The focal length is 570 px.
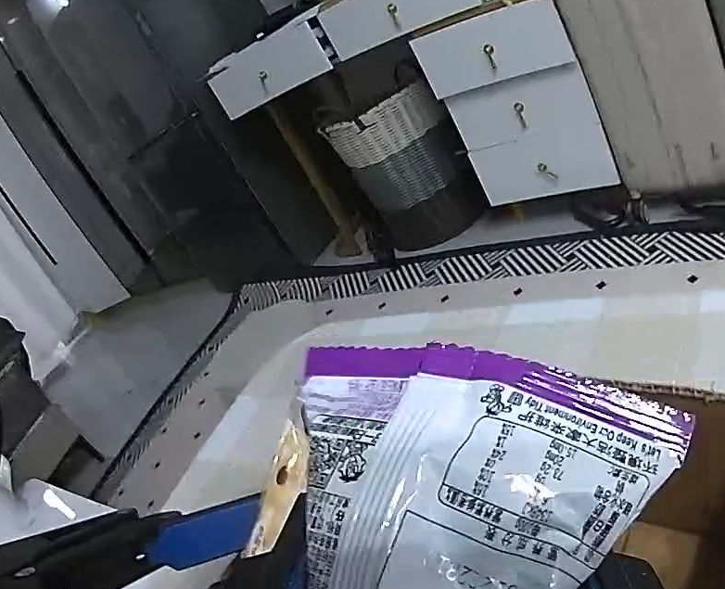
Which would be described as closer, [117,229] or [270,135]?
[270,135]

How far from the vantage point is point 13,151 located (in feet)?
9.153

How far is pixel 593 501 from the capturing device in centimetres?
8.7

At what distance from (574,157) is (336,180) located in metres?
0.879

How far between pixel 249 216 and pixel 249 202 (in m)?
0.071

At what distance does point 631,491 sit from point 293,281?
2.208 m

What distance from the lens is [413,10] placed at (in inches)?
56.95

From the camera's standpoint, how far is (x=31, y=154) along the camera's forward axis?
107.58 inches

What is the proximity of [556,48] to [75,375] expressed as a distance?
294.4 centimetres

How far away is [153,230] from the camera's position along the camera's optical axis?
8.700ft

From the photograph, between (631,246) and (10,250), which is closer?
(631,246)

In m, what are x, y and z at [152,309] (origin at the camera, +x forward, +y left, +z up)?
(3.045, 1.176, -0.056)

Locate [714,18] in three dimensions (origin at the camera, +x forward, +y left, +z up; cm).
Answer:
(108.7, -81.6, 71.7)

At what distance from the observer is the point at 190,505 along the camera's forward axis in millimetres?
545

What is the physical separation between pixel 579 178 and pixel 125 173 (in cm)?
193.0

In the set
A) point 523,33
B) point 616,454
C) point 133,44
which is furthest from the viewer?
point 133,44

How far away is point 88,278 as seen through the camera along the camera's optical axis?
331.7 centimetres

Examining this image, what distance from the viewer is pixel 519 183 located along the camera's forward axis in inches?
67.29

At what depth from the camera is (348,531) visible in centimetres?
9.3

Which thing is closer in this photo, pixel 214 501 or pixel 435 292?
pixel 214 501

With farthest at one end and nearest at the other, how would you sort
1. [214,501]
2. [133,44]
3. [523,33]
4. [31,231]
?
[31,231] > [133,44] > [523,33] > [214,501]

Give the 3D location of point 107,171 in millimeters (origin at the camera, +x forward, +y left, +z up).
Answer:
(2491, 1222, 610)

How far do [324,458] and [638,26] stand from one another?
1502 millimetres
